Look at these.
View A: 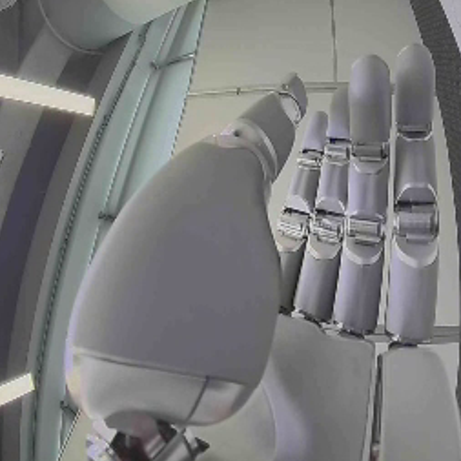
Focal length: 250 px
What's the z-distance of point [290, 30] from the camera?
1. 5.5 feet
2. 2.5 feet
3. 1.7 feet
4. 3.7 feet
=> 4
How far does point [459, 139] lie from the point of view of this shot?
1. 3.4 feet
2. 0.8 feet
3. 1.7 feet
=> 2
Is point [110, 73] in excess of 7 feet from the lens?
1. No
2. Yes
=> 1
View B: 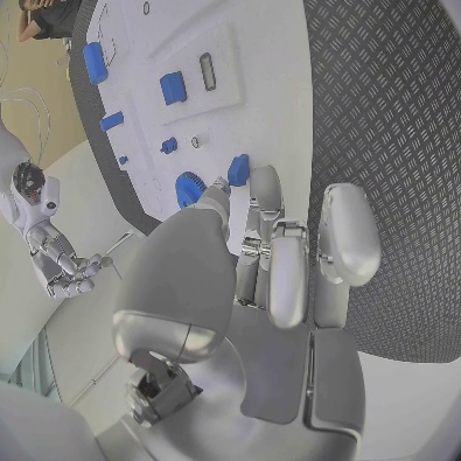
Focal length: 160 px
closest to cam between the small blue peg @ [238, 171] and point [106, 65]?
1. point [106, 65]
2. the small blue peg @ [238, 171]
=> 2
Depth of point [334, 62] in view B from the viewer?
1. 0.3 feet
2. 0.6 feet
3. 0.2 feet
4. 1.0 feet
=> 3
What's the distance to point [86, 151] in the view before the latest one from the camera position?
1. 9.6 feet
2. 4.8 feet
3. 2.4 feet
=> 2
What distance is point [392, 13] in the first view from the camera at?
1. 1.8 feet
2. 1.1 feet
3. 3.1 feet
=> 3
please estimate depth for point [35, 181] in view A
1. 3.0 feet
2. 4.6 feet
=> 2
